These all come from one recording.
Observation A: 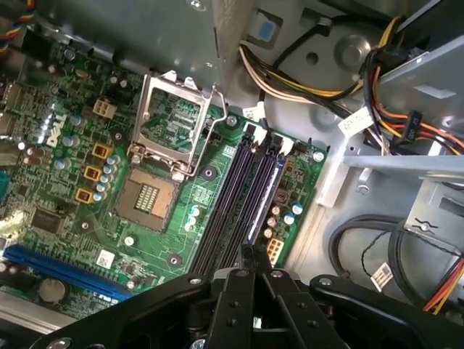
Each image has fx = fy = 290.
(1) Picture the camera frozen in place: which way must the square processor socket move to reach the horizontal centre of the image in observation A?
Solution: right
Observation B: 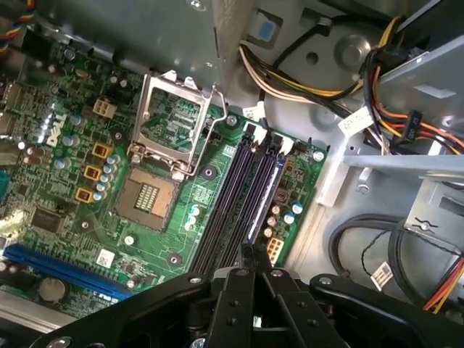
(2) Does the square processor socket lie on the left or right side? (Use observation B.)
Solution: left
